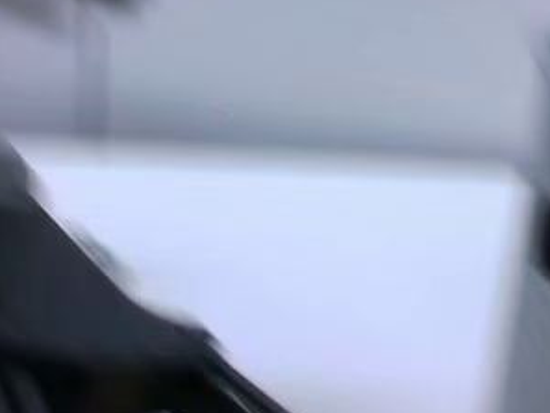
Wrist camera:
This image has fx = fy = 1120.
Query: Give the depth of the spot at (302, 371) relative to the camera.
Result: 58.7cm or so.
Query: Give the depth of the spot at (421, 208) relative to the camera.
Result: 76.7cm or so.
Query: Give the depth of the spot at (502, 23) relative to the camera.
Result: 81.6cm or so.
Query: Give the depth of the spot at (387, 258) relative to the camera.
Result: 70.0cm or so.
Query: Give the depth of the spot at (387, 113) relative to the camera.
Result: 83.9cm or so.
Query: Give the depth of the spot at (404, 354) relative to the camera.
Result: 61.6cm or so.
